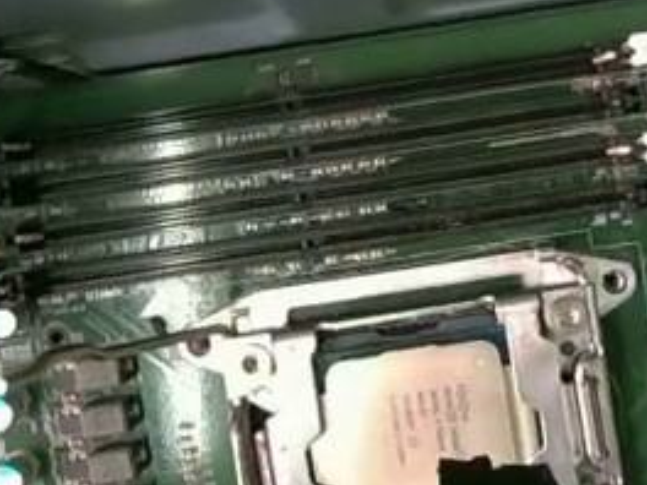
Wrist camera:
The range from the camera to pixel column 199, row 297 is 23 cm.
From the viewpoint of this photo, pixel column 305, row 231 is 22 cm away.
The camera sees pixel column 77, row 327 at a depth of 23 cm.
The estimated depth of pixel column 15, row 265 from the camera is 22 cm.
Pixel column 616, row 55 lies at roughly 20 cm from the camera.
